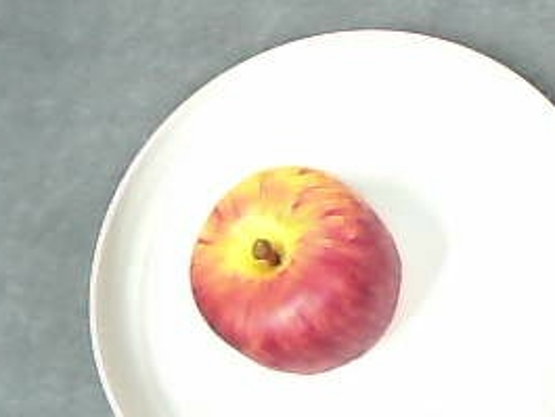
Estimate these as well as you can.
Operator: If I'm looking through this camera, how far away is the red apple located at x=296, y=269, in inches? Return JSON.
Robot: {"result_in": 12.3}
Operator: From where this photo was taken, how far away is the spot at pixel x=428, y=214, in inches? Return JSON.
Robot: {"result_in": 15.0}
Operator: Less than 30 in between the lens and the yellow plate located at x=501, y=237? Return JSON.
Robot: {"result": true}
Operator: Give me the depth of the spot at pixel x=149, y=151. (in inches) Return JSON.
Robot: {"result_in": 15.6}
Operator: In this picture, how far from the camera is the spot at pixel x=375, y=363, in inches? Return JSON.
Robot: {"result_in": 14.2}
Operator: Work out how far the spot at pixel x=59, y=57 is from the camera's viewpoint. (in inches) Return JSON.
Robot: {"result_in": 18.1}
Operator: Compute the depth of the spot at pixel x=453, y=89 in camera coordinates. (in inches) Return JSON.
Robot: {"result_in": 14.9}
